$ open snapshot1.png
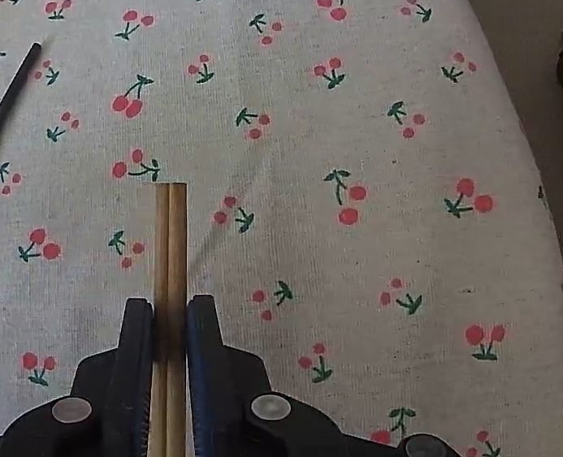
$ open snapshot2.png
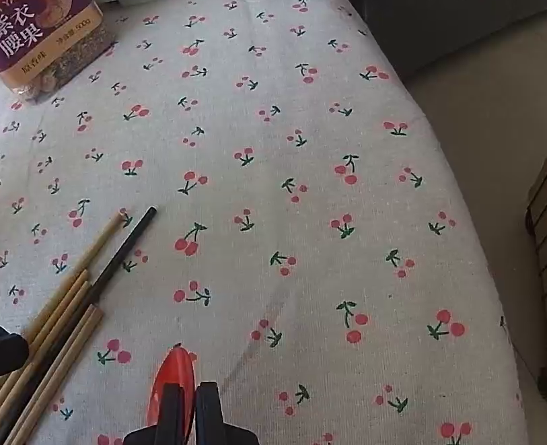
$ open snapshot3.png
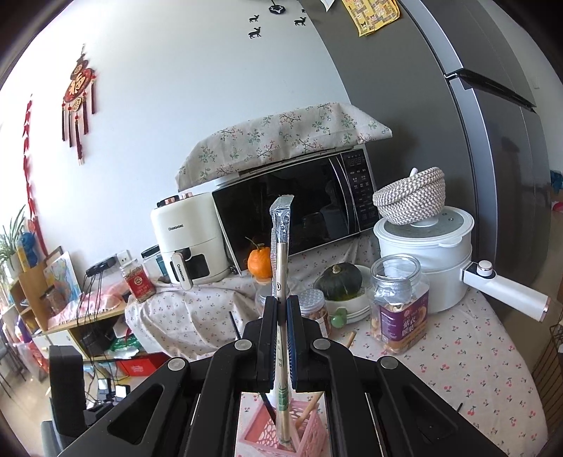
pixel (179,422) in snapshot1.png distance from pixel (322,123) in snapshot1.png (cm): 10.5
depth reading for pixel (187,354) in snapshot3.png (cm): 63.9
